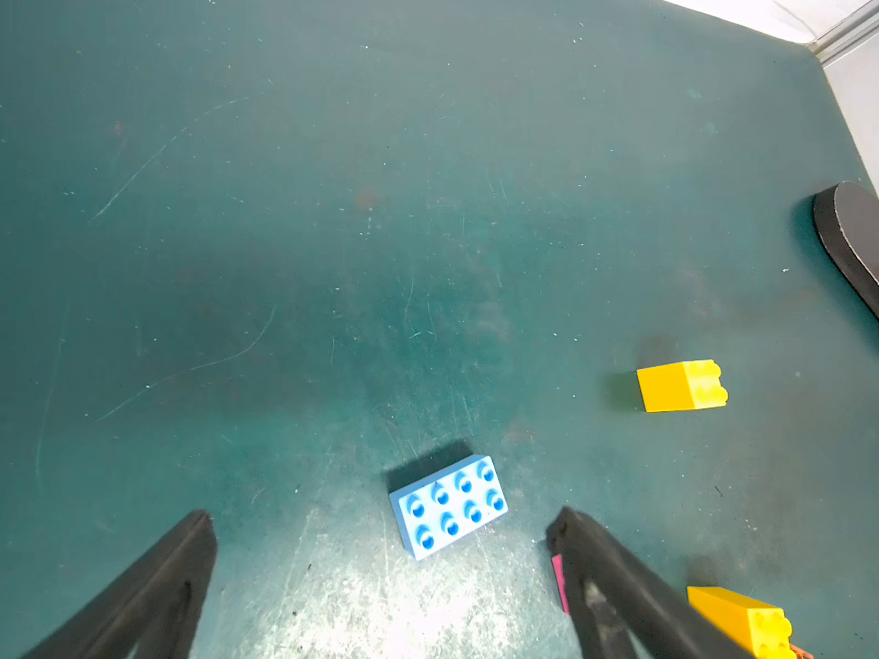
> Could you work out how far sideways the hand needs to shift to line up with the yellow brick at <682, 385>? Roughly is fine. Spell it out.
Right by twenty-one centimetres
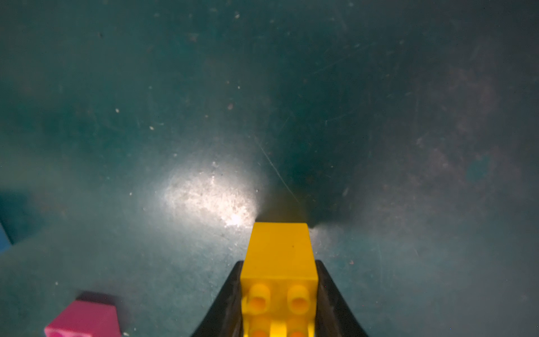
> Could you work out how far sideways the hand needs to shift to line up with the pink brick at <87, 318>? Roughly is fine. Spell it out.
Left by thirteen centimetres
